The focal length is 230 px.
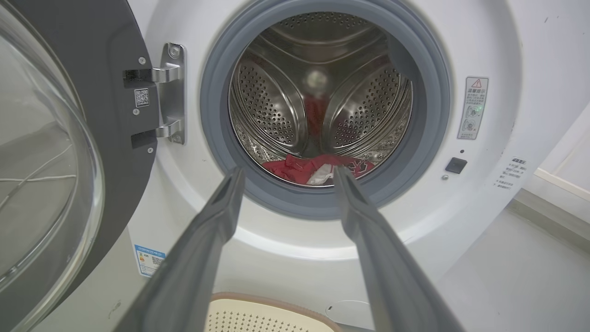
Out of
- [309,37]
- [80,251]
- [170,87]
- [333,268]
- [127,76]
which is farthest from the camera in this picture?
[309,37]

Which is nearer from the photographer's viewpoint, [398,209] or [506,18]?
[506,18]

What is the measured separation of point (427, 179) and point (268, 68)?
499 mm

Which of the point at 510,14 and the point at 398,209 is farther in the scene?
the point at 398,209

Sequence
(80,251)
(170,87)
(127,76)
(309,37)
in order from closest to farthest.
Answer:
(80,251), (127,76), (170,87), (309,37)

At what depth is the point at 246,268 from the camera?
459mm

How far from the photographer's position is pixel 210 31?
0.908 ft

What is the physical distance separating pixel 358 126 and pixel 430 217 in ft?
1.356

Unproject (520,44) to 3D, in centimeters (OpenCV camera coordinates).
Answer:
(24.2, -12.4, 22.9)

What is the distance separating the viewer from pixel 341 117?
0.707m

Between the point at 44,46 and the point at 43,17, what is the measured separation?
0.021 metres

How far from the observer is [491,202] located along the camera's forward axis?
12.86 inches

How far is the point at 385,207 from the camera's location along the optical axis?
37.7 centimetres

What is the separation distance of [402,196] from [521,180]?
159mm

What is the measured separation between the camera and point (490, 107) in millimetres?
280

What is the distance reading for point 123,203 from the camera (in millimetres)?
290

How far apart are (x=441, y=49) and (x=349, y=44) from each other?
0.376m

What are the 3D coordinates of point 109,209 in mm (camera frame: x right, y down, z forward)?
(-224, 60, 273)

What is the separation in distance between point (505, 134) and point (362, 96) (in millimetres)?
430

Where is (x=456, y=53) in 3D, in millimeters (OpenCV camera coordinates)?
(188, -124, 257)

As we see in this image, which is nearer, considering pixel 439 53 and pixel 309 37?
pixel 439 53

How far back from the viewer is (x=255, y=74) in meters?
0.665

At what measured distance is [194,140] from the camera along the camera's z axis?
35.3 centimetres
